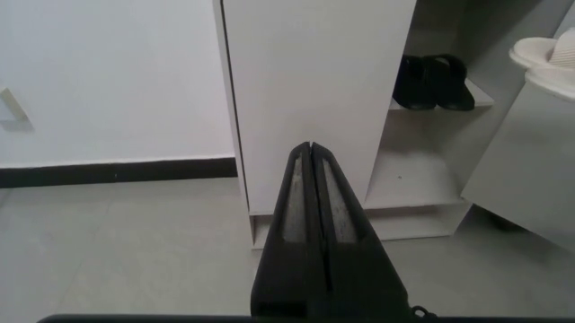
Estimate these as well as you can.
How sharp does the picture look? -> Slightly soft and grainy
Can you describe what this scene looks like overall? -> A dark gripper points toward a white cabinet standing on a pale floor beside a plain wall. The right side of the cabinet is open, showing shelves with a pair of dark slippers on one of them. Some pale, rounded items sit at the upper right edge of the view.
For my depth test, please say which of the black slippers at (x=436, y=82) and pixel (x=341, y=135) is the farther object. Reply in plain English. -> The black slippers at (x=436, y=82) are further.
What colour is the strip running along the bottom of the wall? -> Black
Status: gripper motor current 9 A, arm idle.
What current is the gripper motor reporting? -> The gripper motor current is 9 A.
